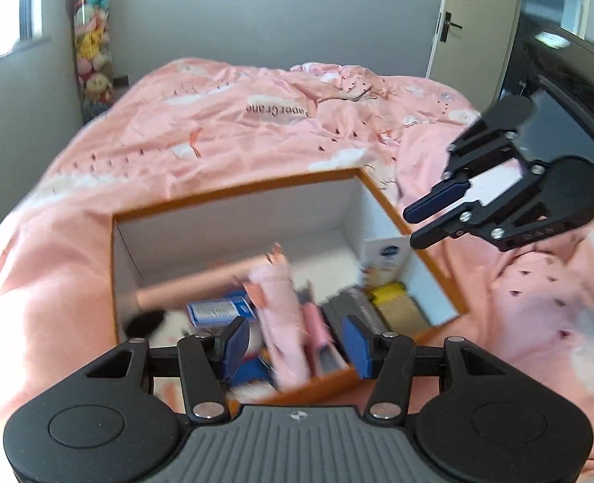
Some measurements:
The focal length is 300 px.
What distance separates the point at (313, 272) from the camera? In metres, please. 0.380 m.
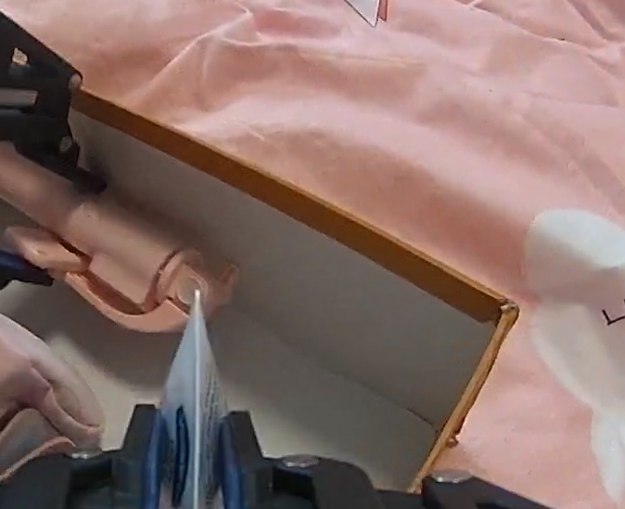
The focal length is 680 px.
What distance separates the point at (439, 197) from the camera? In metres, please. 0.353 m.
